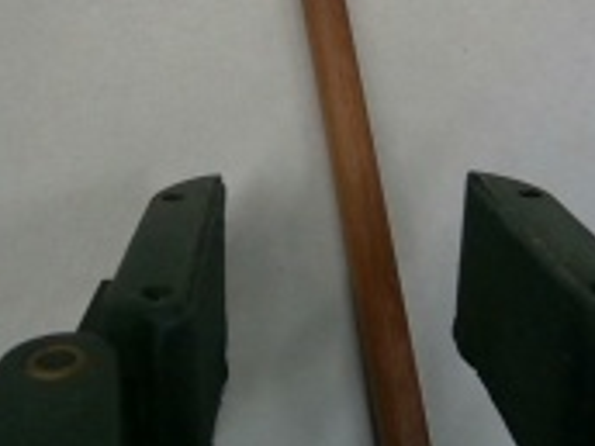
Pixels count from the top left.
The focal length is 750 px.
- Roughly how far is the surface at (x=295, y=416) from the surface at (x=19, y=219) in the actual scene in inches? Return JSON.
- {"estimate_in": 2.1}
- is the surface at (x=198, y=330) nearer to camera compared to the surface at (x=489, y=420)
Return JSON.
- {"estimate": true}
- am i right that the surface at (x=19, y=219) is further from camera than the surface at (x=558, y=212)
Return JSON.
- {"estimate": true}
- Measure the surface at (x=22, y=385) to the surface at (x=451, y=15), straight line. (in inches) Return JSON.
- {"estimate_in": 3.8}
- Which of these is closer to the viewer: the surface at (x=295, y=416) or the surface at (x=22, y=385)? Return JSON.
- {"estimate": "surface at (x=22, y=385)"}
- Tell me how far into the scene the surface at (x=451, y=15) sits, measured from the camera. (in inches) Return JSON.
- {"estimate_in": 5.0}
